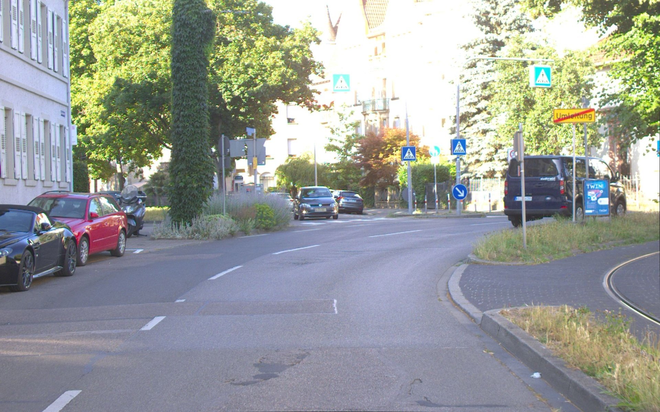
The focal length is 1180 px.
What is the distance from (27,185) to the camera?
3195 cm

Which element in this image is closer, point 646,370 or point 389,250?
point 646,370

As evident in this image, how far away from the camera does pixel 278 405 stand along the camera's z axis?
8.51 metres

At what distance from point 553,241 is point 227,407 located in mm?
15971

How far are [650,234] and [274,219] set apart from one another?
12.2 m

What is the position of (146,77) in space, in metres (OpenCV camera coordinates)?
(-8.60, -5.90, 56.05)

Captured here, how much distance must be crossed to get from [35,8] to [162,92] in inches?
781

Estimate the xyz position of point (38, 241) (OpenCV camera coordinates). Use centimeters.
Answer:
(-460, 63, 1871)

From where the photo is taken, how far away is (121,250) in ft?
83.7

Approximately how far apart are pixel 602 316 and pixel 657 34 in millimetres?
19193

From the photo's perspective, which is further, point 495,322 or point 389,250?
point 389,250

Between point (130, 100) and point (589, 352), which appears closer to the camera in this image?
point (589, 352)

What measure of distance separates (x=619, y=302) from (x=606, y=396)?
695 cm

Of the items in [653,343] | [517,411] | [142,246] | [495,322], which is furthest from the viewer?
[142,246]

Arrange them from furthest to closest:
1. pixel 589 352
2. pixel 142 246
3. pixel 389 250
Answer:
pixel 142 246 > pixel 389 250 > pixel 589 352

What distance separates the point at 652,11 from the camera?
30.7 meters

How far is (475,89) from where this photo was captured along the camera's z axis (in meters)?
63.0

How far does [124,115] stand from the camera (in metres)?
61.2

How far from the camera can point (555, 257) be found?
70.9 feet

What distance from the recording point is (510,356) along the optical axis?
10701 millimetres

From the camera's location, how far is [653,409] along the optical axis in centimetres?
696

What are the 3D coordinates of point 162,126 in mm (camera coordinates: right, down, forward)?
(-9530, -4319, 67697)

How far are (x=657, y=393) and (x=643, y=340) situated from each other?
8.77 feet
